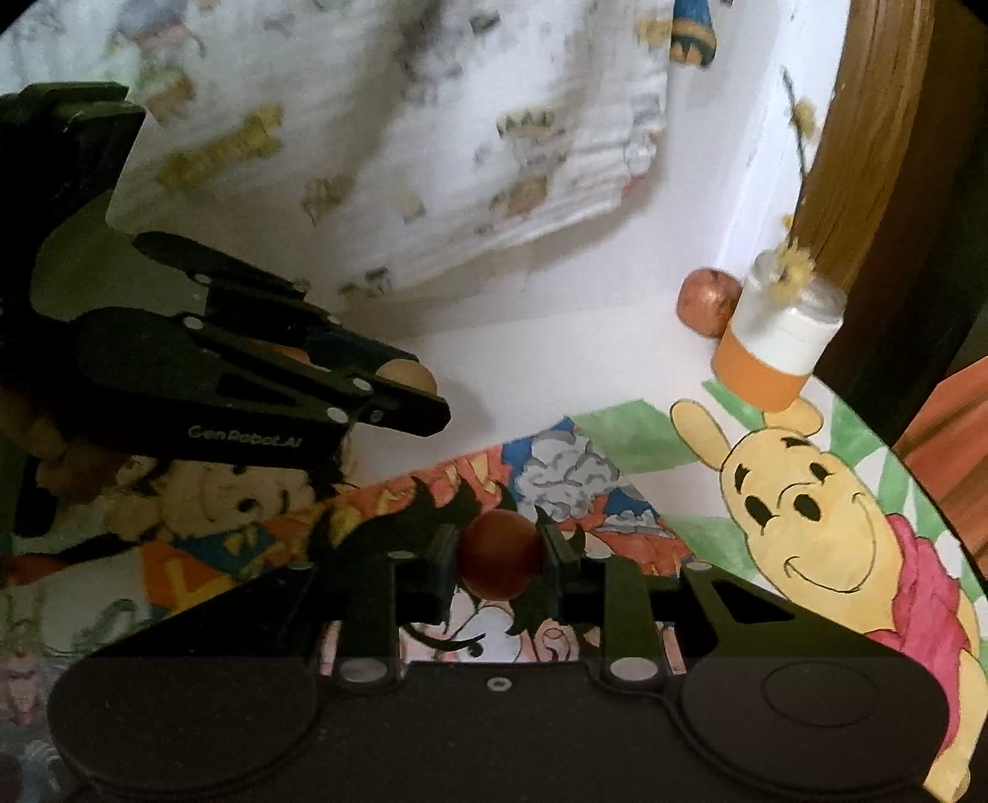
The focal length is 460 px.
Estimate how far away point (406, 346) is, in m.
0.325
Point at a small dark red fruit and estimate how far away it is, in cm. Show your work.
Location: (499, 553)
Edges: (499, 509), (499, 600)
Apparent span = 600 - 509 = 91 px
True span ≈ 2.9 cm
Distance from the camera = focal length × true span / apparent span = 460 × 2.9 / 91 = 14.7 cm
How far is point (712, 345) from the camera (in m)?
0.378
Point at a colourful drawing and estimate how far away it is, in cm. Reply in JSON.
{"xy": [852, 561], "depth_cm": 22.6}
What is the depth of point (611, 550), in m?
0.225
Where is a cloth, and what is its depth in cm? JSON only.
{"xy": [347, 146], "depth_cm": 20.2}
